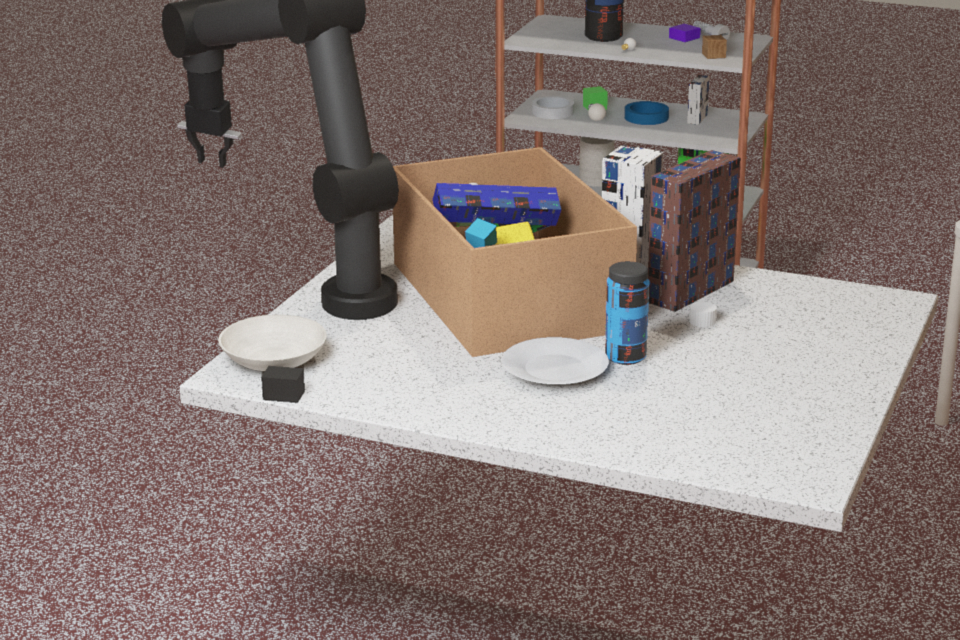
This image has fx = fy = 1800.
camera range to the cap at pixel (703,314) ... 2.72 m
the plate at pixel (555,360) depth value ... 2.62 m
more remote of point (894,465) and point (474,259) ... point (894,465)
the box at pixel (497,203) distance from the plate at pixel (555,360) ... 0.31 m
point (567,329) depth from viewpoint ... 2.68 m
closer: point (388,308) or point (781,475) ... point (781,475)
